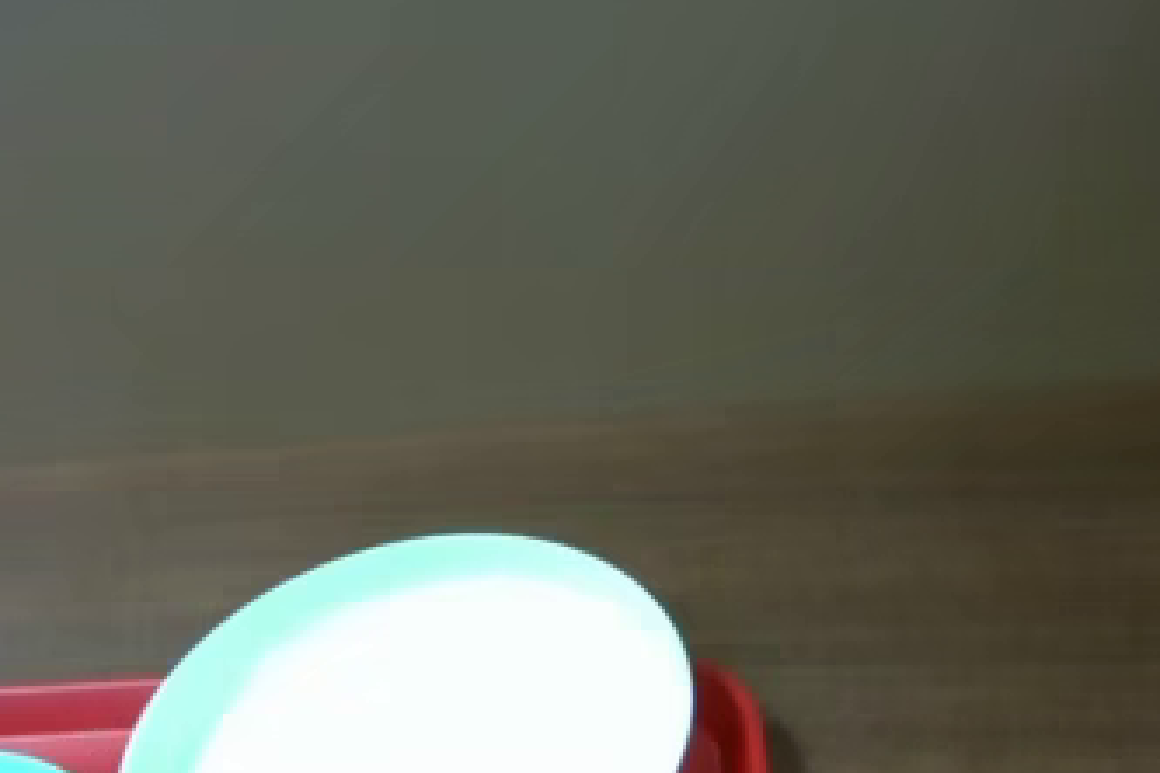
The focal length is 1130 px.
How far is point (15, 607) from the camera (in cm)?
52.4
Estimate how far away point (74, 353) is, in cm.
64.7
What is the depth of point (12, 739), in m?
0.426
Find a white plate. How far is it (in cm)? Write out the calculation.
Location: (409, 746)
Endpoints: (127, 755), (681, 755)
Size in the image = 681 - 127 = 554 px
Physical size ~ 18.1 cm
Depth = focal length * physical size / size in the image = 1130 * 18.1 / 554 = 36.9 cm
